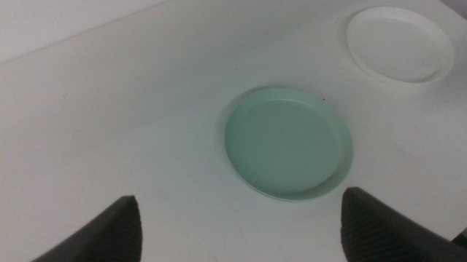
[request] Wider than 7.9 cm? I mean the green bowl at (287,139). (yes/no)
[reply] Yes
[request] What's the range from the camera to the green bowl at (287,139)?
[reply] 49.6 cm
